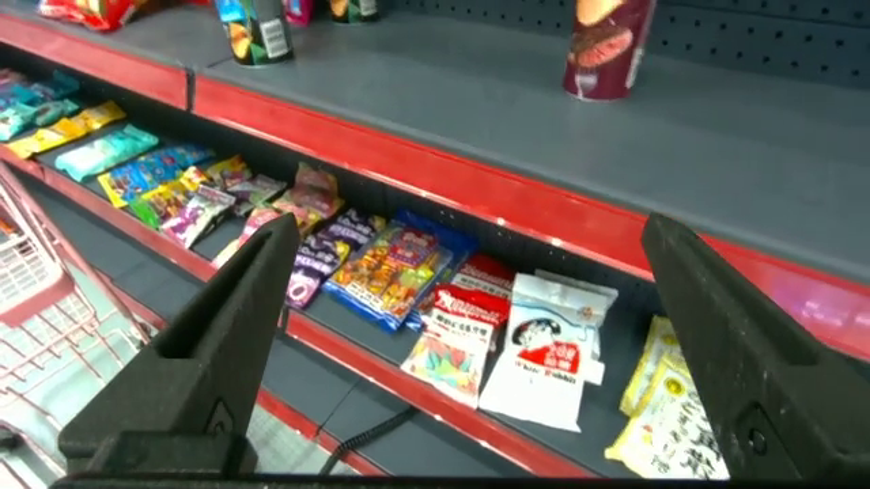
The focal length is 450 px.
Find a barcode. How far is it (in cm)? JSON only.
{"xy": [276, 46], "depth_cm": 47.9}
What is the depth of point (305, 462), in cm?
108.5
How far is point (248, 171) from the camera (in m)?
1.068
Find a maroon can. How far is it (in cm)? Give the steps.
Position in the image: (612, 21)
Edges: (571, 42), (642, 54)
Size in the image = sqrt((642 - 571)**2 + (54 - 42)**2) = 72 px
True size ~ 6.3 cm
Depth = focal length * true size / size in the image = 450 * 6.3 / 72 = 39.4 cm
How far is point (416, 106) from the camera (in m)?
0.419
